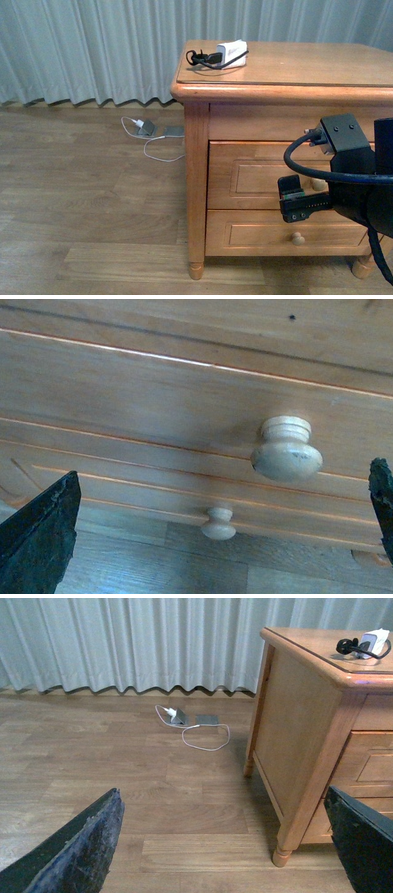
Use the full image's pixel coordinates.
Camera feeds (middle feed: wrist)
What is the depth gap between the gripper fingertips and the knob at (288, 449), along the approach direction only? Measure in cm. Format: JSON
Answer: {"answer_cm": 1.5}
State the lateral offset of the knob at (288, 449) with respect to the gripper tips. Measure in cm. Format: JSON Positive means right.
Answer: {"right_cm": 2.3}
